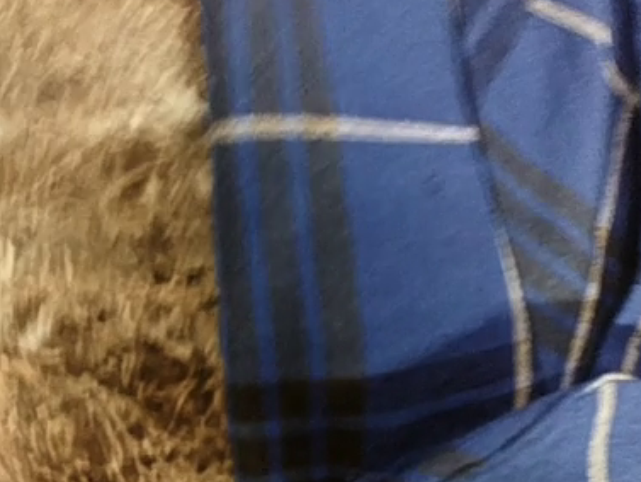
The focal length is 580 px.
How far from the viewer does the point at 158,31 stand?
0.368ft

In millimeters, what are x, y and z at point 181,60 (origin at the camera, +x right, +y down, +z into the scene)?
(-28, -37, 113)

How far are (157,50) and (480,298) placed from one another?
0.264 ft

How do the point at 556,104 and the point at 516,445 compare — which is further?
the point at 556,104

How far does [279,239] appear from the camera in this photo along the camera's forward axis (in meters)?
0.101

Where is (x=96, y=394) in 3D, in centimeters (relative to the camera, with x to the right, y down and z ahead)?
(-4.2, 2.8, 10.1)

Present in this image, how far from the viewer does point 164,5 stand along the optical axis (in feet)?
0.370

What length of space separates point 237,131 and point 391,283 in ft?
0.126

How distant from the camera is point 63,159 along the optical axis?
10.4 centimetres

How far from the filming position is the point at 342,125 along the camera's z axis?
4.10 inches

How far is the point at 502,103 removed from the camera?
116mm

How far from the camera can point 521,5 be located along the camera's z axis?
119mm

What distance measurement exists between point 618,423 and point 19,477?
0.379ft

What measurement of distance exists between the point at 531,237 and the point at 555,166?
0.016m

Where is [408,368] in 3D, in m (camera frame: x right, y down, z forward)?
(0.016, 0.023, 0.103)

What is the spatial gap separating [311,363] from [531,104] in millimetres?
70

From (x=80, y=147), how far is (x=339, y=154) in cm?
4.9

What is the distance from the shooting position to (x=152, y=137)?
0.109 metres

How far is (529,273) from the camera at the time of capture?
0.113m

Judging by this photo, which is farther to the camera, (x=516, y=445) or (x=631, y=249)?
(x=631, y=249)
